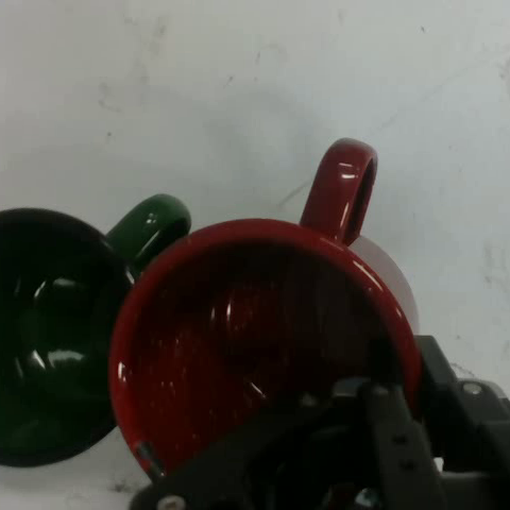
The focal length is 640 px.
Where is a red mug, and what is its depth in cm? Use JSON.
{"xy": [255, 310], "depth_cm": 21.9}
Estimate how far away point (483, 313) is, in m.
0.299
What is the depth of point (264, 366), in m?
0.221
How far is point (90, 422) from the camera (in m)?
0.248
